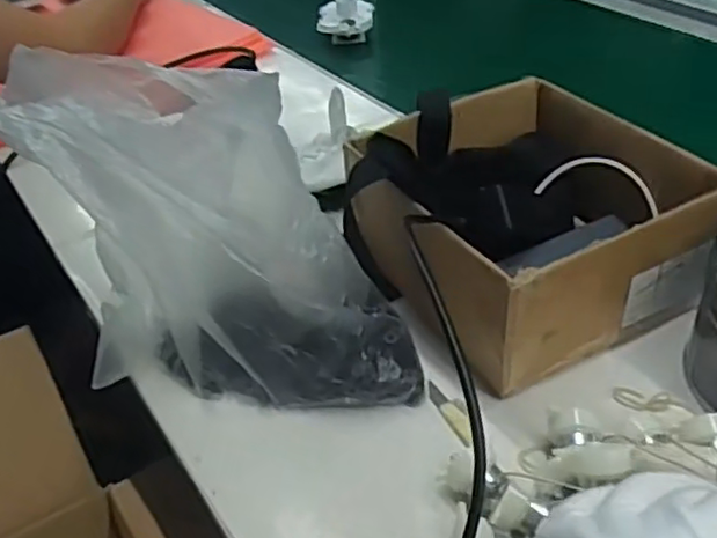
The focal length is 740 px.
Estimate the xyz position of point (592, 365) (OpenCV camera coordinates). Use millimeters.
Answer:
(157, 64, 509)

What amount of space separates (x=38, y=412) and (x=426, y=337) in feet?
0.949

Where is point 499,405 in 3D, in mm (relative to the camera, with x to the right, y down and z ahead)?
(92, 89, 490)

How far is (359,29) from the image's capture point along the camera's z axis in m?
0.940

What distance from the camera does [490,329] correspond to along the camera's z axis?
45.8 centimetres

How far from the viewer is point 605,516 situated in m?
0.289

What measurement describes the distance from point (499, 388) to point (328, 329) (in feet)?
0.382

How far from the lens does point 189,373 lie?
0.504 metres

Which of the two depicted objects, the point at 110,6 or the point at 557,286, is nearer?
the point at 557,286

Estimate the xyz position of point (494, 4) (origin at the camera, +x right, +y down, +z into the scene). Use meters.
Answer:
(0.272, -0.534, 1.494)

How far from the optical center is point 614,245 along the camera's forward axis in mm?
451

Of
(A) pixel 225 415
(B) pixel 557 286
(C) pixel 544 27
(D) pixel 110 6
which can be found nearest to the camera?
(B) pixel 557 286

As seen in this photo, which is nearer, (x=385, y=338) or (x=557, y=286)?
(x=557, y=286)

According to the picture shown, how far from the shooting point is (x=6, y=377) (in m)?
0.530

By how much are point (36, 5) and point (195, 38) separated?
0.291m

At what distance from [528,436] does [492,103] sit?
0.880ft

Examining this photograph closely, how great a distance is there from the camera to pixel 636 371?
499 mm

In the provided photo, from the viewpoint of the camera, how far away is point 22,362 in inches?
21.11

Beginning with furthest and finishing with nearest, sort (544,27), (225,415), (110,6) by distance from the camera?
(544,27) → (110,6) → (225,415)

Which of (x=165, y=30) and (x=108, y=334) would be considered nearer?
(x=108, y=334)

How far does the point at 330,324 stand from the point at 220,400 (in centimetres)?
9.8

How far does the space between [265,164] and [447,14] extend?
3.928 ft

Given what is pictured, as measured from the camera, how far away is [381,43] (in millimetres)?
1558
